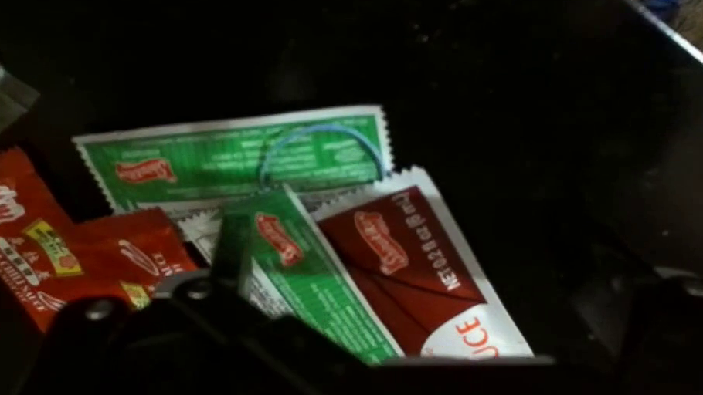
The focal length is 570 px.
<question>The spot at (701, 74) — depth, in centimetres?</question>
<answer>Approximately 13.8 centimetres.</answer>
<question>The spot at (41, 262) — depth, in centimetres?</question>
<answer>Approximately 19.9 centimetres.</answer>
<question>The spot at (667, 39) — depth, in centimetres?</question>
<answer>Approximately 13.5 centimetres.</answer>
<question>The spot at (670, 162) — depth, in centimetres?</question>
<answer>Approximately 15.1 centimetres.</answer>
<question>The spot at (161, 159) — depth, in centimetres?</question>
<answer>Approximately 16.8 centimetres.</answer>
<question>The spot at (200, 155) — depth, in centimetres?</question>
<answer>Approximately 16.6 centimetres.</answer>
